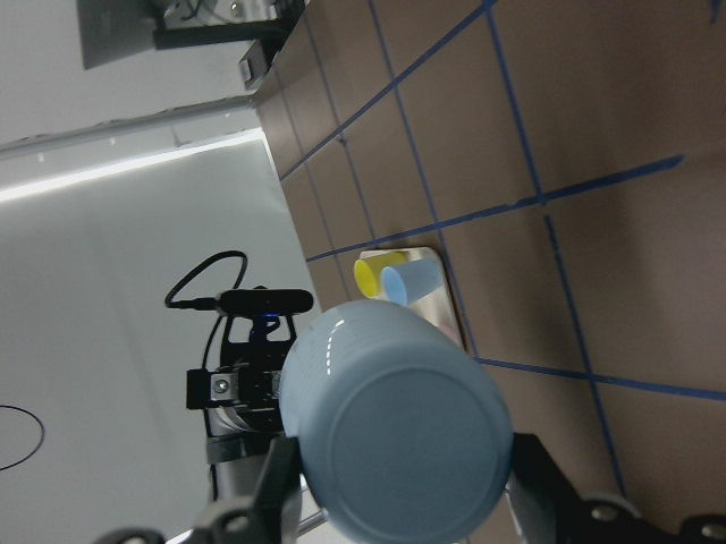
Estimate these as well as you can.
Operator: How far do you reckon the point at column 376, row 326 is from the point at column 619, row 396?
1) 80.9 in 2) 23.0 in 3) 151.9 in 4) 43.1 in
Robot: 2
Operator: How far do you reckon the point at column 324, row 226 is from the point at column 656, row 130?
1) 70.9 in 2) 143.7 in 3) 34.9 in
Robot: 3
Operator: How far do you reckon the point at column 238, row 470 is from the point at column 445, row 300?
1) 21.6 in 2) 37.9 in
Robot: 1
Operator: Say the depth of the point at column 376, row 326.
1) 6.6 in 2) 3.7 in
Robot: 1
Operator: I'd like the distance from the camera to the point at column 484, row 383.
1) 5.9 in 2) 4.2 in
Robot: 1
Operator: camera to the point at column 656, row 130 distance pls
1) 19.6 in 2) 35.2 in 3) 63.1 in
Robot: 1
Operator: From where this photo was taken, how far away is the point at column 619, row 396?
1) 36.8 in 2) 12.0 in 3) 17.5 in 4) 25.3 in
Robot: 4
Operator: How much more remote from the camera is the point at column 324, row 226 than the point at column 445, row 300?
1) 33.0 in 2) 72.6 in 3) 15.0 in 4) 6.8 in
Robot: 3
